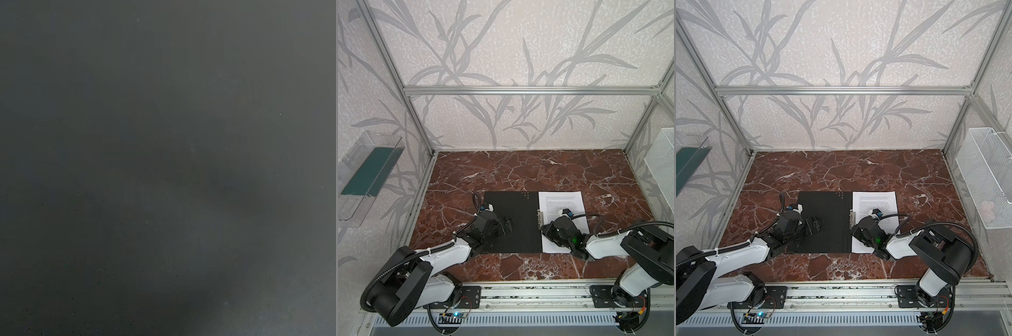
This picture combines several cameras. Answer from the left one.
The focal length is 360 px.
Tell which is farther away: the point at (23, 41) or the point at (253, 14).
the point at (253, 14)
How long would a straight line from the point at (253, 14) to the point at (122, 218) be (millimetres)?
80mm
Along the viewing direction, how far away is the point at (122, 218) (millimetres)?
110mm
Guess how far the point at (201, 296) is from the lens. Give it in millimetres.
113mm
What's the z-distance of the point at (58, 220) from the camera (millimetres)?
106mm
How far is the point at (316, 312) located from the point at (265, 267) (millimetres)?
28mm
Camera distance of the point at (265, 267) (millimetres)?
120mm
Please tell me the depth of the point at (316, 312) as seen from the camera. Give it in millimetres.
124mm
